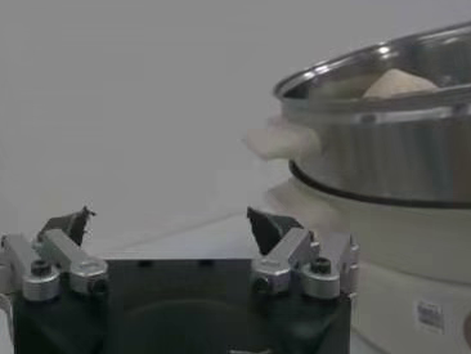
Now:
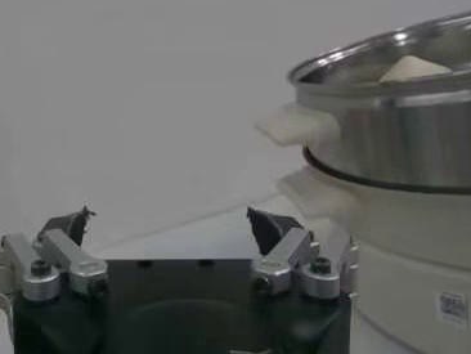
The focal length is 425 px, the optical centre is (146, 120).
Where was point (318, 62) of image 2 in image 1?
[304, 75]
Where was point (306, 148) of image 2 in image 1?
[292, 161]
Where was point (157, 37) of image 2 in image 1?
[151, 48]
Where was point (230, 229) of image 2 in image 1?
[223, 237]
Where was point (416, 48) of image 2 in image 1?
[399, 61]
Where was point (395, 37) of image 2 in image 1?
[379, 51]
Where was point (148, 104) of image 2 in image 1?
[142, 114]
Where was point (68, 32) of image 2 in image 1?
[63, 43]
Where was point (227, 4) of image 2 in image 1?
[219, 15]
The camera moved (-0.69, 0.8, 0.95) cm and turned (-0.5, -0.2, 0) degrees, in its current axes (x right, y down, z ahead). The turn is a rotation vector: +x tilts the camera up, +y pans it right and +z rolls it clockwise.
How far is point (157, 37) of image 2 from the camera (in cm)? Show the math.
Match in image 1: (151, 48)
Lens distortion: small
Corrected for the turn = (151, 48) rotated by (0.5, 0.2, 0) degrees = (152, 44)
Disparity in y = 44 - 37 = 7 px, too small to triangulate
Estimated depth: about 62.0 cm
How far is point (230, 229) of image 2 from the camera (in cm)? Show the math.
Match in image 1: (223, 237)
Lens distortion: small
Corrected for the turn = (223, 237) rotated by (0.5, 0.2, 0) degrees = (224, 233)
Disparity in x = 224 - 230 = -6 px, too small to triangulate
Estimated depth: about 61.4 cm
